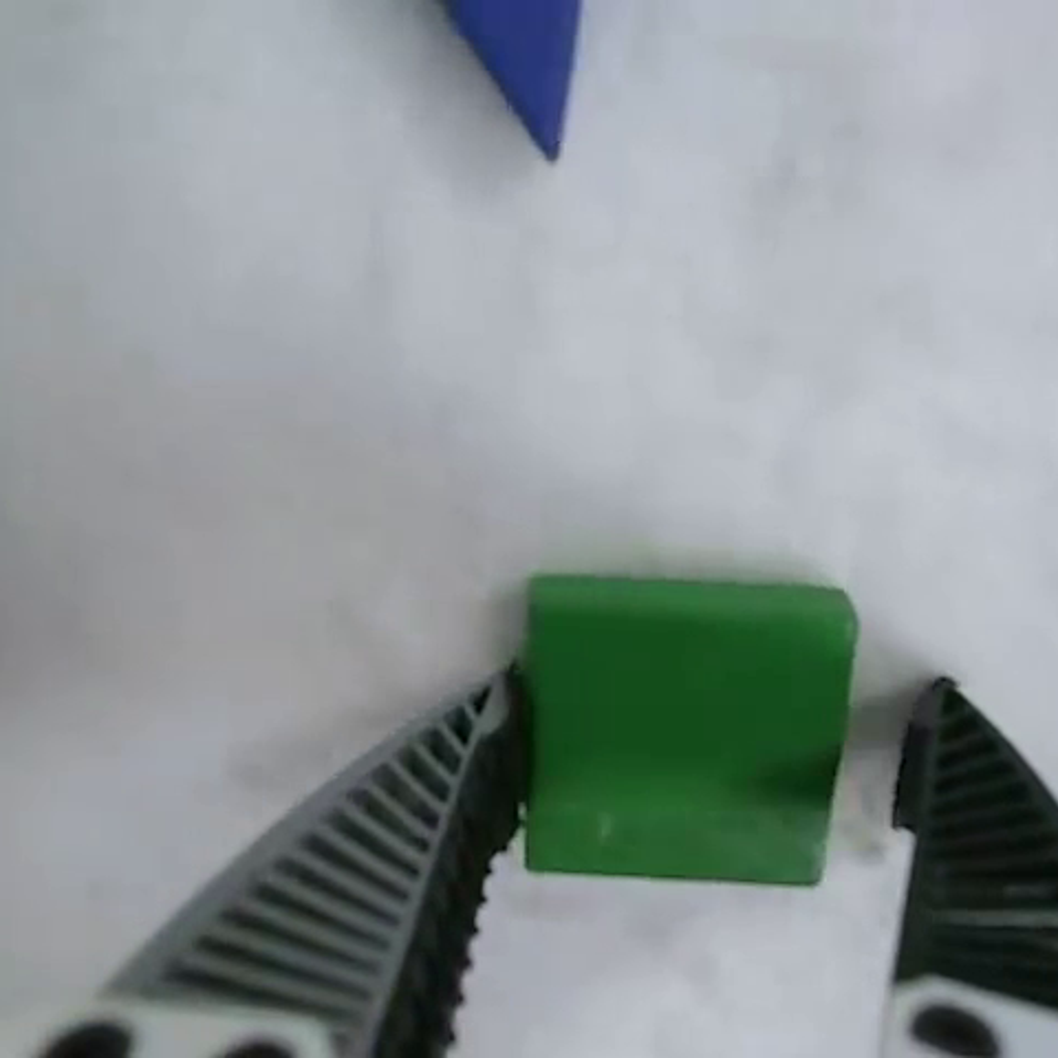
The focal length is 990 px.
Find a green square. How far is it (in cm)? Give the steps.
Position in the image: (691, 704)
Edge pixels: (531, 720), (843, 737)
Apparent span = sqrt((843 - 531)**2 + (737 - 720)**2) = 312 px
Actual span ~ 3.3 cm
Distance = focal length * actual span / apparent span = 990 * 3.3 / 312 = 10.5 cm
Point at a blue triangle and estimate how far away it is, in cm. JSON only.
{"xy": [523, 38], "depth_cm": 8.4}
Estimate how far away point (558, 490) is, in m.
0.105
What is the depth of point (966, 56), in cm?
9.1
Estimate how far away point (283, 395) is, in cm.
10.2
